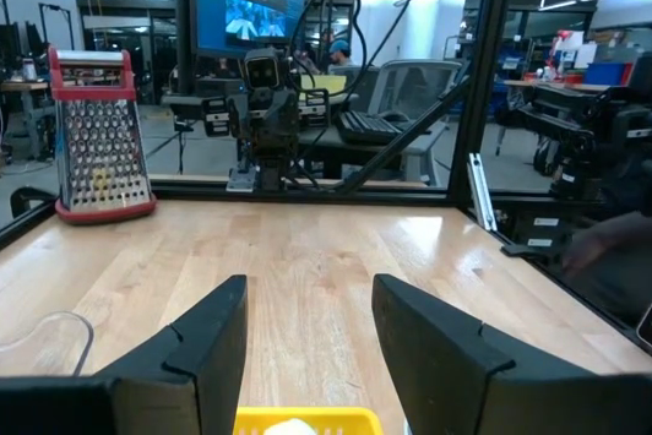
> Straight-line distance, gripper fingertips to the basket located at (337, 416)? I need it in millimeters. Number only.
149
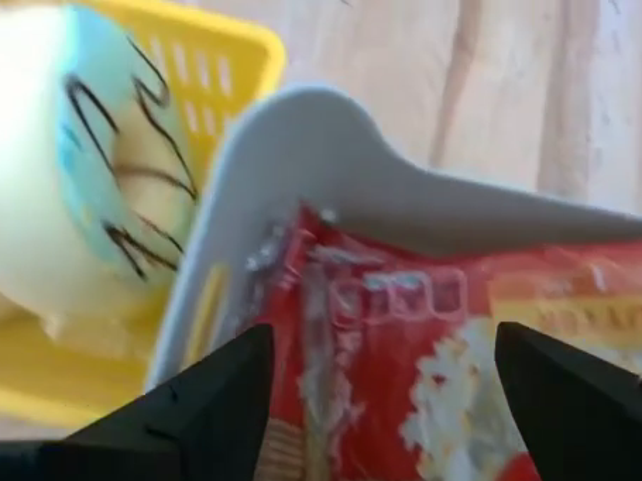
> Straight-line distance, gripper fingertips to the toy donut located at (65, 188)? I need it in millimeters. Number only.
77
